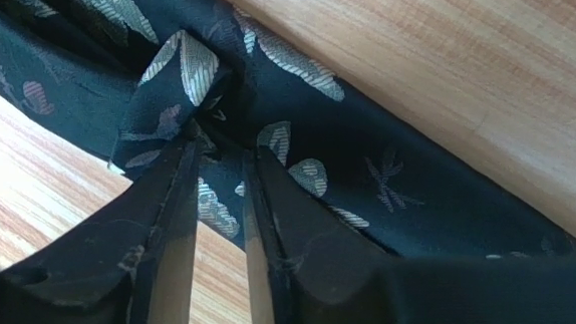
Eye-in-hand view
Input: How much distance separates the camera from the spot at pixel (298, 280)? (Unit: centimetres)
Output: 7.4 cm
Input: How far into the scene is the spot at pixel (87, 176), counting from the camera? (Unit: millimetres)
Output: 202 mm
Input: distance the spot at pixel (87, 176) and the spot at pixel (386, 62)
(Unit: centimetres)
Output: 11.4 cm
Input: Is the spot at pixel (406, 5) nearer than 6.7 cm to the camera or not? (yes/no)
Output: no
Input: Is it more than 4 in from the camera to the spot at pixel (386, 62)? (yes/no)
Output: yes
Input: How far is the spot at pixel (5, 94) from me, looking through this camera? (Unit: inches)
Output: 6.3 in
